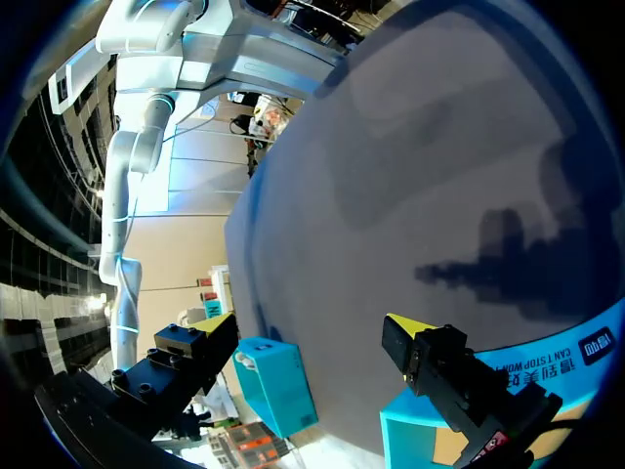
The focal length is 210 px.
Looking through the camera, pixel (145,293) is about 167.9 cm away.
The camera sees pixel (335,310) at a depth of 42.3 cm.
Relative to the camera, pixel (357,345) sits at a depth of 37.0 cm.
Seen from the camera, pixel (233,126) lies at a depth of 257.4 cm.
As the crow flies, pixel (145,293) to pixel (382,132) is 249.6 cm.
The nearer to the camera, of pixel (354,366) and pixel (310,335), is pixel (354,366).
